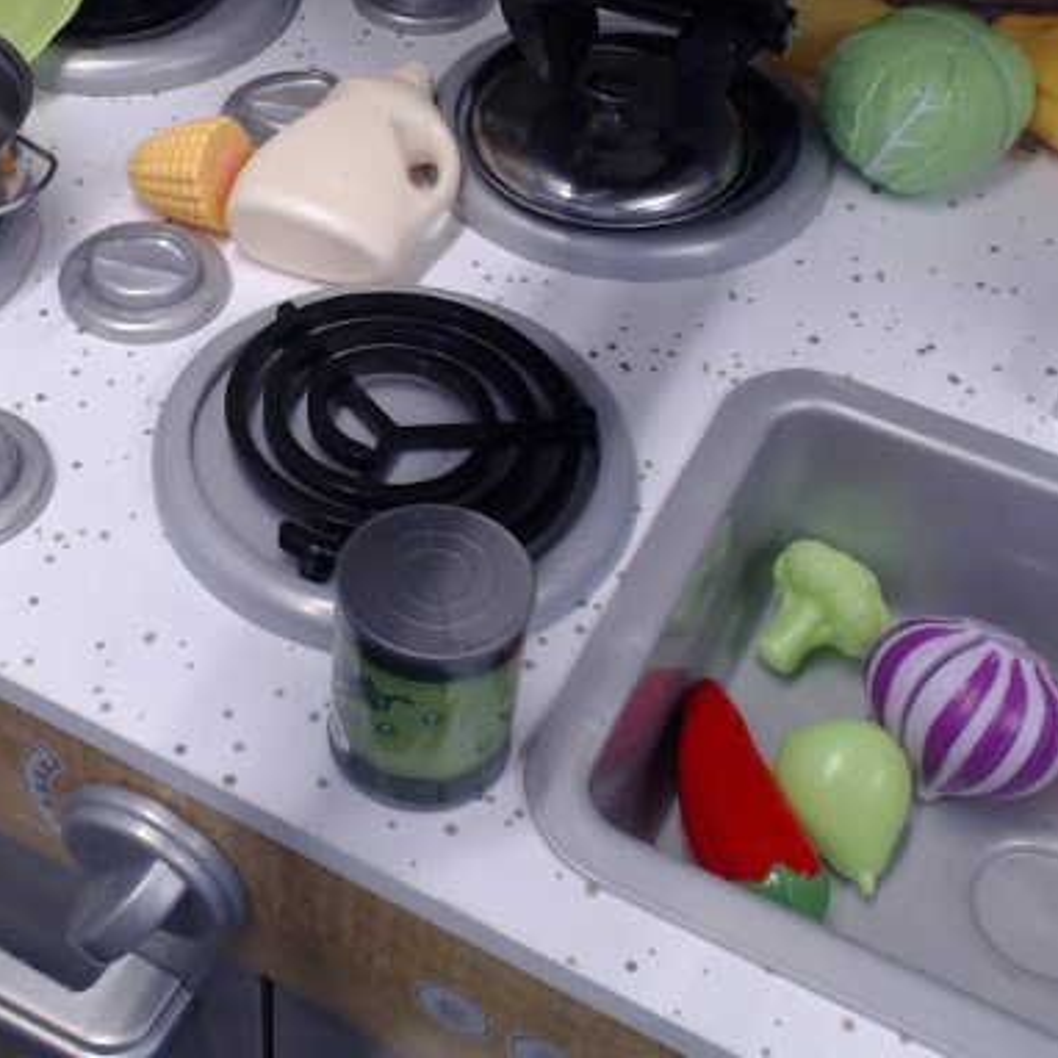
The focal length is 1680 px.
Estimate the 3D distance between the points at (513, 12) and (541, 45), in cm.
1.5
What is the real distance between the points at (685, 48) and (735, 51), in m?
0.014
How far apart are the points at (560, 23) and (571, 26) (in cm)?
1.0
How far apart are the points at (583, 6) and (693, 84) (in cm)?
5.6
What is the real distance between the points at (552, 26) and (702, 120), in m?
0.055
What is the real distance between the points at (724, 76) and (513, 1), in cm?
6.9
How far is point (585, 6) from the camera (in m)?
0.544
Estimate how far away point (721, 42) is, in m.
0.481
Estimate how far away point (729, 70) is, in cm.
49.2
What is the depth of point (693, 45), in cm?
48.8
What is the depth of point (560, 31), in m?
0.533
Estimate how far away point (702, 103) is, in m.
0.512
